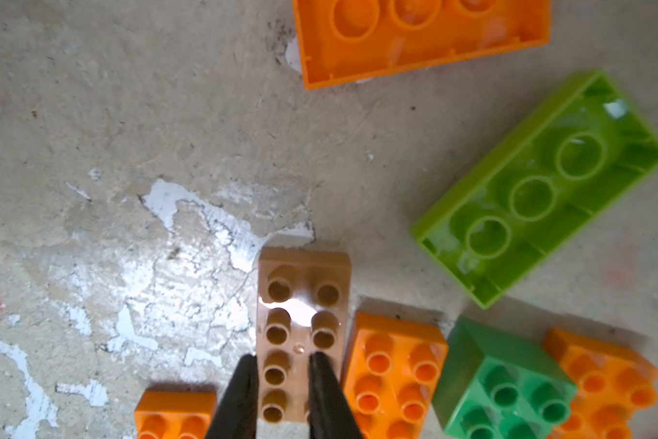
Q: Quick check: width of the lime green brick located at column 585, row 147?
(a) 72 millimetres (b) 33 millimetres
A: b
Q: Which one is deeper in the image, the orange brick located at column 397, row 351 or the lime green brick located at column 585, row 147?
(a) the lime green brick (b) the orange brick
A: b
Q: How far would I have to move to get from the lime green brick located at column 585, row 147 to the orange brick located at column 397, row 351 in a straight line?
(a) 152 millimetres (b) 83 millimetres (c) 280 millimetres
A: b
